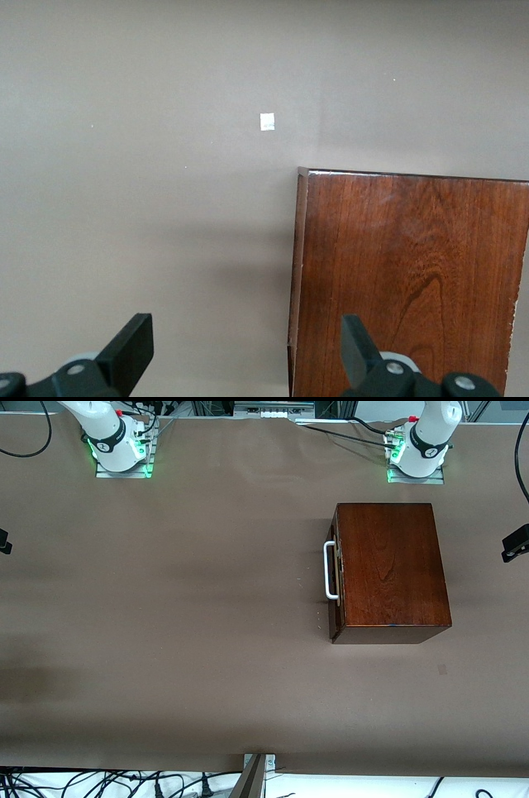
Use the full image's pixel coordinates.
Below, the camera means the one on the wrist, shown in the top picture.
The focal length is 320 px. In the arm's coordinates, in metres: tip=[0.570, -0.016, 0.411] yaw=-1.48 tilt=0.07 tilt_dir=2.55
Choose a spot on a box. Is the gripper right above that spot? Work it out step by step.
Box: at (412, 280)
Spot straight below the gripper: (271, 203)
Offset right in the picture: about 0.171 m
Offset up in the picture: about -0.062 m
Picture right, in the arm's axes = (cos(yaw), sin(yaw)) = (cos(-1.48), sin(-1.48)) = (0.091, -0.996)
Picture up, in the arm's axes = (-sin(yaw), cos(yaw)) = (0.996, 0.091)
Move = offset right * picture right + offset up * picture up = 0.171 * (0.091, -0.996) + (-0.062) * (0.996, 0.091) = (-0.046, -0.176) m
Target = tip + move = (0.570, -0.016) + (-0.046, -0.176) = (0.524, -0.192) m
Length of the move = sqrt((-0.046)^2 + (-0.176)^2) = 0.182 m
Lined up (within 0.02 m)? 0.182 >= 0.02, so no
